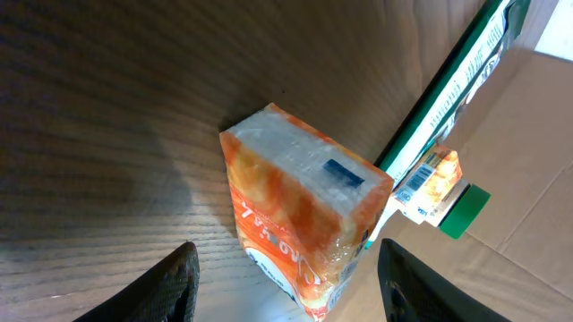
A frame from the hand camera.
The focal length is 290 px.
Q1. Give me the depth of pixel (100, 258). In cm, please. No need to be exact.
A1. The depth is 9 cm.

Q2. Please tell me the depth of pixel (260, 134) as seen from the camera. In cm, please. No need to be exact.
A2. I'd estimate 10 cm.

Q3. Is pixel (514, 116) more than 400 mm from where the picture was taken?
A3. yep

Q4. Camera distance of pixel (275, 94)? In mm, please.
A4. Close to 108 mm.

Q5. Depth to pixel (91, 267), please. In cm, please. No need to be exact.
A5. Depth: 9 cm.

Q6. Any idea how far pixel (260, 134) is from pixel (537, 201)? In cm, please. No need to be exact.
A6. Looks like 68 cm.

